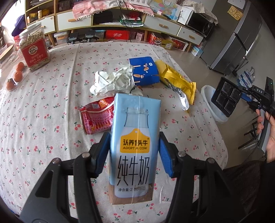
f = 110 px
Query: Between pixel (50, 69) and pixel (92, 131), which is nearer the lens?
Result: pixel (92, 131)
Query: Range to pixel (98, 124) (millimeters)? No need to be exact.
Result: roughly 161 millimetres
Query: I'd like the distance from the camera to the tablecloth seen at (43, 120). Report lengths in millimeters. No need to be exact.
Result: roughly 165 millimetres
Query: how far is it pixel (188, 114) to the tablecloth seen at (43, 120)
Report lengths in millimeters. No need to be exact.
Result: roughly 357 millimetres
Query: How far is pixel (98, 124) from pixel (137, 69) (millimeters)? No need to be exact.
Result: roughly 183 millimetres
